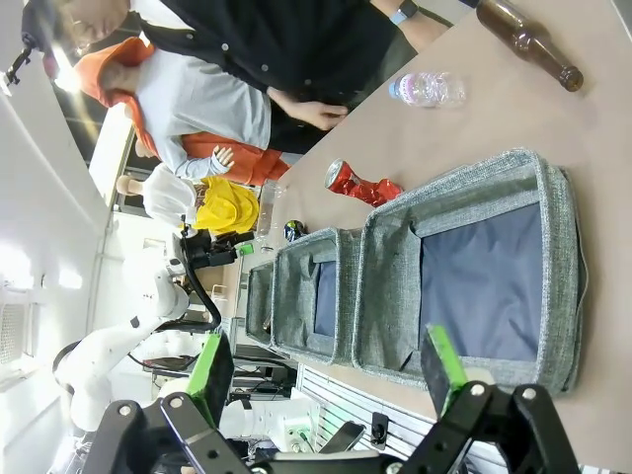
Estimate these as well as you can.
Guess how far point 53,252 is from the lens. approximately 3056 mm
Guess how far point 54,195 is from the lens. approximately 2891 mm
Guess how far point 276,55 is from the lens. approximately 689 mm
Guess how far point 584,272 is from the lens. approximately 252 mm
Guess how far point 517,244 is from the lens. approximately 337 mm
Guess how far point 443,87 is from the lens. approximately 453 mm
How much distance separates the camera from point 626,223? approximately 228 mm
